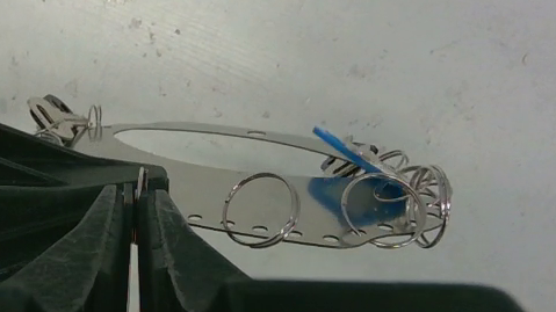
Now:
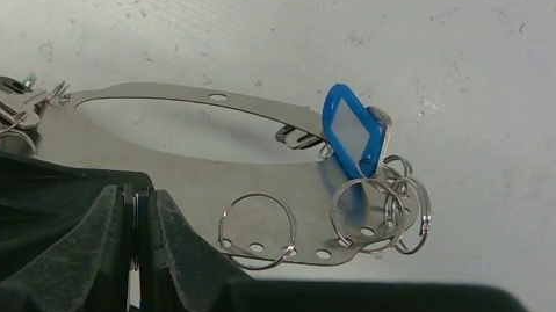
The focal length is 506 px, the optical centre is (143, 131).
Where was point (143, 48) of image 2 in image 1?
[158, 84]
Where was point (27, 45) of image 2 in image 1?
[55, 83]
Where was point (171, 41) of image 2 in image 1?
[183, 77]
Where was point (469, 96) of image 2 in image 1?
[475, 125]
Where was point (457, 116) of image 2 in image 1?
[464, 145]
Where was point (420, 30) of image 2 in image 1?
[421, 63]
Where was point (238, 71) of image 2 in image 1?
[246, 104]
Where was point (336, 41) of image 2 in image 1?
[338, 74]
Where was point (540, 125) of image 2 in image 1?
[551, 153]
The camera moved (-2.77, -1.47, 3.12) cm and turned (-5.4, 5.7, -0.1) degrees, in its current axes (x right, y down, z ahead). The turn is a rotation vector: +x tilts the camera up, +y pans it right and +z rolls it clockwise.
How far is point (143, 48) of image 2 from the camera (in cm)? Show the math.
In image 1: (158, 84)
Lens distortion: small
Corrected for the turn = (158, 84) rotated by (5.4, -5.7, 0.1) degrees = (108, 35)
Disparity in x = 108 - 143 = -35 px
Pixels from centre = 108 - 143 = -35 px
Depth = (focal length × move right - pixels from centre × move ahead) / disparity = (506 × (-2.77) - (-35) × 3.12) / (-35) = (-1401.62 - (-109.2)) / (-35) = -1292.42 / (-35) = 36.9 cm
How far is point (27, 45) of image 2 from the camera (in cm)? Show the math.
In image 1: (55, 83)
Lens distortion: small
Corrected for the turn = (55, 83) rotated by (5.4, -5.7, 0.1) degrees = (1, 32)
Disparity in x = 1 - 27 = -26 px
Pixels from centre = 1 - 143 = -142 px
Depth = (focal length × move right - pixels from centre × move ahead) / disparity = (506 × (-2.77) - (-142) × 3.12) / (-26) = (-1401.62 - (-443.04)) / (-26) = -958.58 / (-26) = 36.9 cm
